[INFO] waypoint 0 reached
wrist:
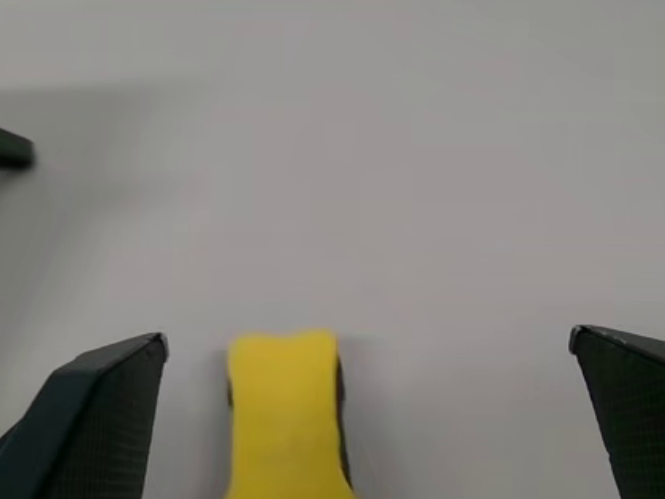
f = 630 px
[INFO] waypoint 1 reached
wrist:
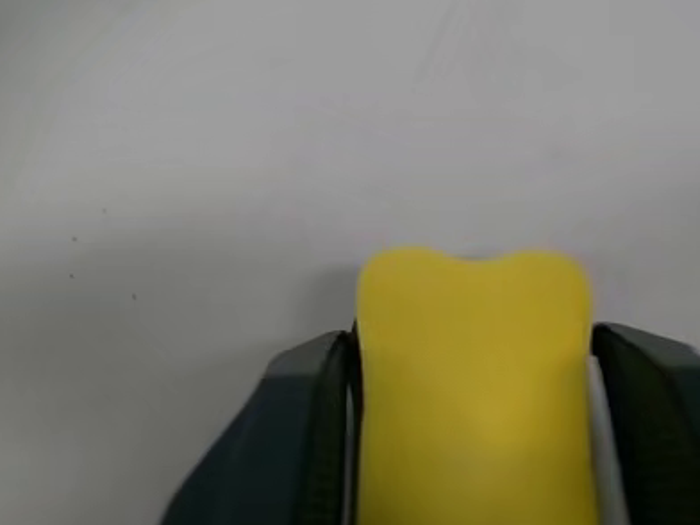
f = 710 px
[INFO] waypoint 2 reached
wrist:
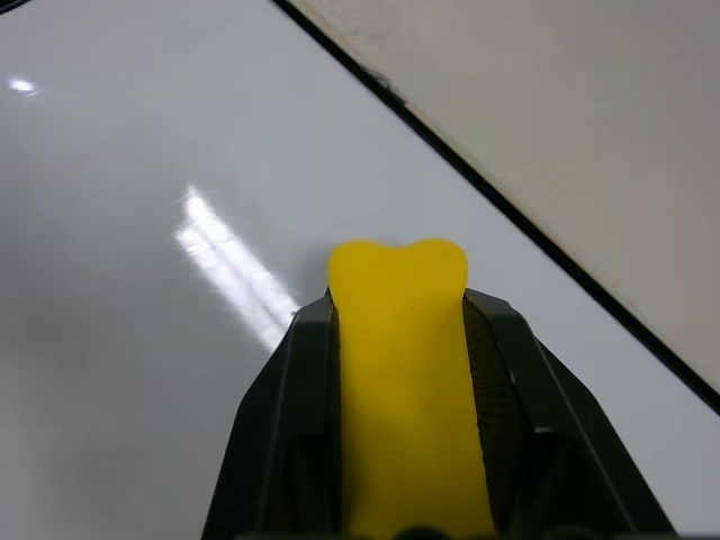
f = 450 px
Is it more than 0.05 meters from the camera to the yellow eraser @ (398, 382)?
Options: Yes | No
Yes

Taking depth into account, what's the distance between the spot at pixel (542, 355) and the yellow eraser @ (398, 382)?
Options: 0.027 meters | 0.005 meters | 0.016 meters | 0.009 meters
0.027 meters

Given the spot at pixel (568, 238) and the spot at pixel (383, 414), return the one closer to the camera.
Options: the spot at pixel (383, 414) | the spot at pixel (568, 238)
the spot at pixel (383, 414)

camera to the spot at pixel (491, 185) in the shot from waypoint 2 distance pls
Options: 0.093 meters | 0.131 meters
0.131 meters

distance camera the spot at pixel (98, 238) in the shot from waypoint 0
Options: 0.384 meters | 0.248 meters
0.248 meters

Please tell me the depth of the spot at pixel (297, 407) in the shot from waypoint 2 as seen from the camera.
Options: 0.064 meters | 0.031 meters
0.064 meters

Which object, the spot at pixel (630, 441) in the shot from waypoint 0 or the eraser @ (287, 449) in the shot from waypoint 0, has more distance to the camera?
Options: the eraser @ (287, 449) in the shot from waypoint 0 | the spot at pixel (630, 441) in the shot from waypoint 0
the eraser @ (287, 449) in the shot from waypoint 0

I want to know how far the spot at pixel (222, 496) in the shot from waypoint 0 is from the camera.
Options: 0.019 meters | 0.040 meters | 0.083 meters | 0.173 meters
0.173 meters

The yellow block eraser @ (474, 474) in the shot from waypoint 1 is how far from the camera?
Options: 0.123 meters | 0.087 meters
0.087 meters

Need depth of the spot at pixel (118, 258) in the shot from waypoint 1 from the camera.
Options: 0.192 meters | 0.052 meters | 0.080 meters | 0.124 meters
0.124 meters

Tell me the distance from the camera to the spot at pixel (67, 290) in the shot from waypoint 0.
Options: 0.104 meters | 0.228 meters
0.228 meters

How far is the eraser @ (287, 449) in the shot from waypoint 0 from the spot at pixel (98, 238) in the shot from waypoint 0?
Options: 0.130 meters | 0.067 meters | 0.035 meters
0.130 meters

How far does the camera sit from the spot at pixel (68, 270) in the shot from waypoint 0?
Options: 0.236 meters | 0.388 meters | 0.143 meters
0.236 meters

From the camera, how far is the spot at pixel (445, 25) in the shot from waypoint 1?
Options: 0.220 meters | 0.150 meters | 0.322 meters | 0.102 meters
0.150 meters

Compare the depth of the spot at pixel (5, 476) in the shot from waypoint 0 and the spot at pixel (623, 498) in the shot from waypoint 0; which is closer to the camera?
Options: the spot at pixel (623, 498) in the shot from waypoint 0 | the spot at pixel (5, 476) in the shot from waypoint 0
the spot at pixel (5, 476) in the shot from waypoint 0

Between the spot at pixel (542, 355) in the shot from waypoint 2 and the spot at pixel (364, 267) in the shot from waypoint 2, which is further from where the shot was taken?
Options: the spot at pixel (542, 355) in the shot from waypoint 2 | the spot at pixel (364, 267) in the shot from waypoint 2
the spot at pixel (364, 267) in the shot from waypoint 2

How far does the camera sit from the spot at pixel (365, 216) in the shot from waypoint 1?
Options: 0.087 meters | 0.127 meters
0.127 meters

